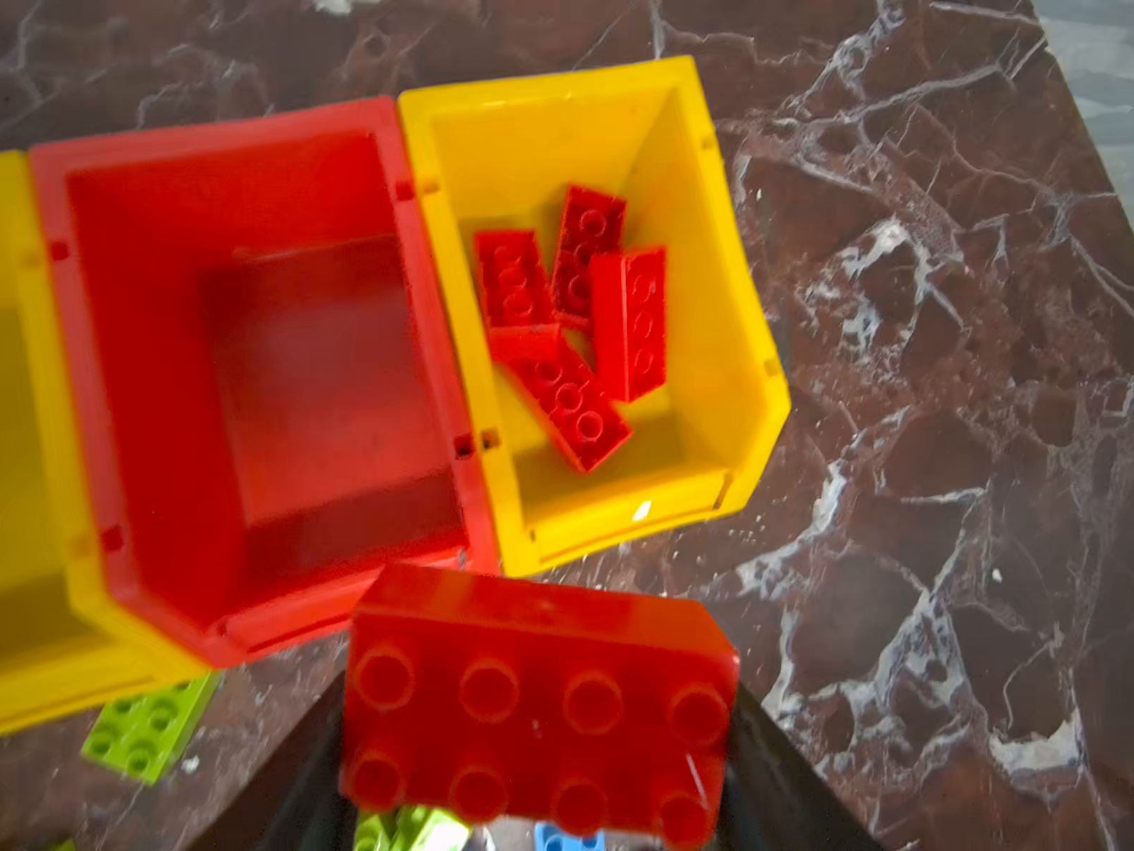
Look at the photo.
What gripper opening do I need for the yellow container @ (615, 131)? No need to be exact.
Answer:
Somewhere near 0.12m.
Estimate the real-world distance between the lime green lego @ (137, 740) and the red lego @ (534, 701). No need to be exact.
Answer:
That's roughly 0.22m.
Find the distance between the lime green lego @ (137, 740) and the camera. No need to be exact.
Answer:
0.20m or so.
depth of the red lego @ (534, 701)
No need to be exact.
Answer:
It's 0.08m away.
